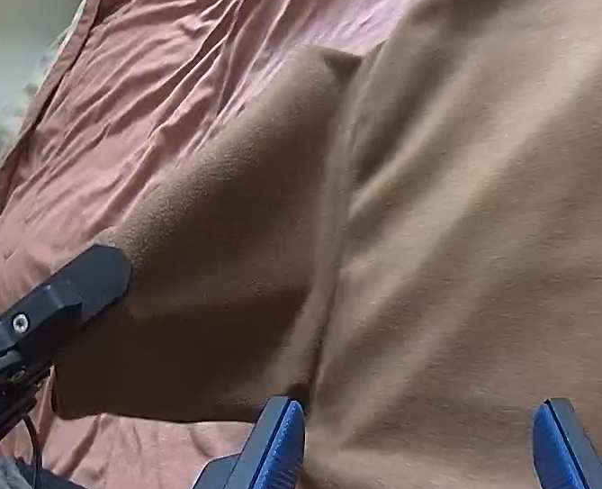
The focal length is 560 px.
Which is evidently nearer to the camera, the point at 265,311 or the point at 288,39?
the point at 265,311

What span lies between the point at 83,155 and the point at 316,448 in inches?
22.44

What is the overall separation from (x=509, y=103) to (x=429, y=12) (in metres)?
0.096

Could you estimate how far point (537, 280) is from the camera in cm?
14.9

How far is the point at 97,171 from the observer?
0.611 metres

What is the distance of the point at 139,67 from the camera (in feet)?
2.175

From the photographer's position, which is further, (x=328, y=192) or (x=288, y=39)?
(x=288, y=39)

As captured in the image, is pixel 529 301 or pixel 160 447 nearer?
pixel 529 301

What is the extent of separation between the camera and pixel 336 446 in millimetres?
177

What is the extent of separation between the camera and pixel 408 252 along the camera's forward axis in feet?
0.646

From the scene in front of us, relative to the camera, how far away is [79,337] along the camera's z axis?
0.167 metres

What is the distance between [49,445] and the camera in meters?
0.456

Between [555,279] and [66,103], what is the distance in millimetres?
723

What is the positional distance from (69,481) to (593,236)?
0.395 metres

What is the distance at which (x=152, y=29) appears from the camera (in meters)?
0.699

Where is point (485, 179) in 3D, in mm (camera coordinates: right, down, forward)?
(61, -22, 185)

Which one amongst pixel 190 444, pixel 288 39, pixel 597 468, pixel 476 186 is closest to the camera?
pixel 597 468

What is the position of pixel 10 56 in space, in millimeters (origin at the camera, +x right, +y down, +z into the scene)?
(-630, -390, 1050)

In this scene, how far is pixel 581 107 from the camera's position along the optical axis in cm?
16.5

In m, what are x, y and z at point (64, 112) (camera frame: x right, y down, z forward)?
(-0.324, -0.176, 0.710)

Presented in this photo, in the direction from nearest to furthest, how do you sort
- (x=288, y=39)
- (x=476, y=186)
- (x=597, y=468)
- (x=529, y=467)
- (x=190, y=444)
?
(x=597, y=468)
(x=529, y=467)
(x=476, y=186)
(x=190, y=444)
(x=288, y=39)

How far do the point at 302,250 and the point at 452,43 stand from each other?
115 millimetres

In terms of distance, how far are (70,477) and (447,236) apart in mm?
351
